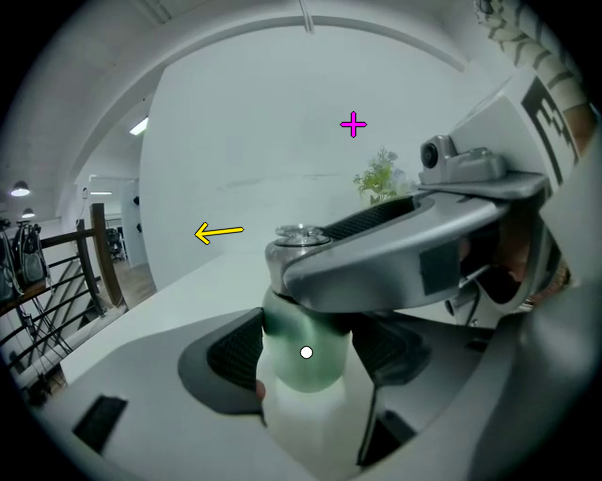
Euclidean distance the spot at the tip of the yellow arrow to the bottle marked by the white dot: 68.6 centimetres
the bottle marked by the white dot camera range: 8.1 centimetres
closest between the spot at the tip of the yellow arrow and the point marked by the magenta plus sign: the point marked by the magenta plus sign
